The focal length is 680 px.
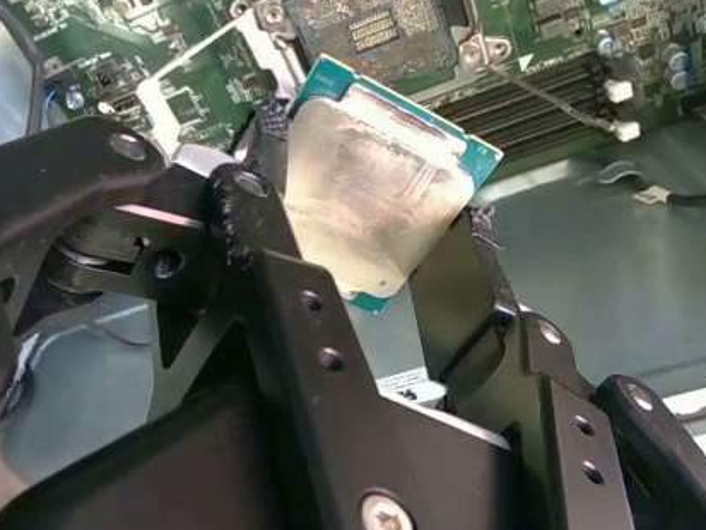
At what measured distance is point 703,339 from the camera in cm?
22.5

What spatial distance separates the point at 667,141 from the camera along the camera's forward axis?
0.30m

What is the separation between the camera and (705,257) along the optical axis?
0.824 feet

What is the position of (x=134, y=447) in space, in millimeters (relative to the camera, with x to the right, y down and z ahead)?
(-21, 18, 65)

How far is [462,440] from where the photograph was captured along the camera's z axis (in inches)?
3.56

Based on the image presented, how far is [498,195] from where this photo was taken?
325 mm

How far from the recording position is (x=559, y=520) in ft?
0.25

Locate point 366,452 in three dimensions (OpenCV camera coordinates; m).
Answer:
(0.001, 0.019, 0.070)

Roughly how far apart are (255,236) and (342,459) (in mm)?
42

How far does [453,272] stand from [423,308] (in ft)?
0.04

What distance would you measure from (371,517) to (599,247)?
0.772 ft

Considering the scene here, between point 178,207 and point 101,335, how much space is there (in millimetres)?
272

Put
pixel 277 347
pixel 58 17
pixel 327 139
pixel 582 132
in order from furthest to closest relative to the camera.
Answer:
pixel 582 132
pixel 58 17
pixel 327 139
pixel 277 347

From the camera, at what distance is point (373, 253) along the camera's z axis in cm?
15.6

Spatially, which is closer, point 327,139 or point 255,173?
point 255,173

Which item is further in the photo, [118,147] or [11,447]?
[11,447]

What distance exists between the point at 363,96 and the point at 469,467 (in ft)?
0.26

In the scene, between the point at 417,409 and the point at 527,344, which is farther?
the point at 527,344

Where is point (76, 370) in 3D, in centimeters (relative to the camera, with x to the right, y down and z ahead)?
(-14.1, 5.3, 34.0)

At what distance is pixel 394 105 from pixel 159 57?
181mm

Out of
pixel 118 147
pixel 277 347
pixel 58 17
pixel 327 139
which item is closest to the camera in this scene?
pixel 277 347

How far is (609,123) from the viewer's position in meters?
0.30

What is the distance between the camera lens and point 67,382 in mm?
334
